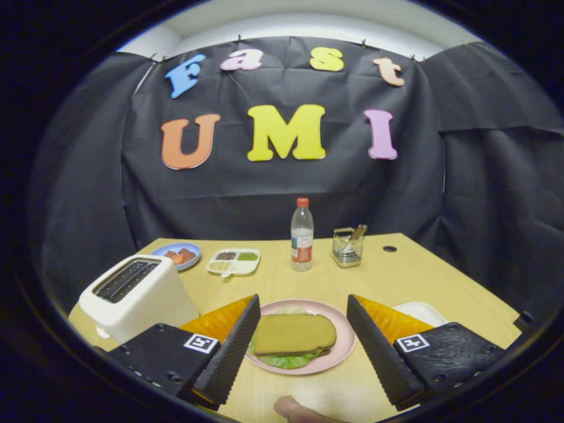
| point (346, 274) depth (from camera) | 49.7 cm |
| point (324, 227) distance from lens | 91.5 cm |
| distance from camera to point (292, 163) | 85.5 cm |
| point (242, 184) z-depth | 85.8 cm |
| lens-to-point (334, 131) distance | 81.0 cm |
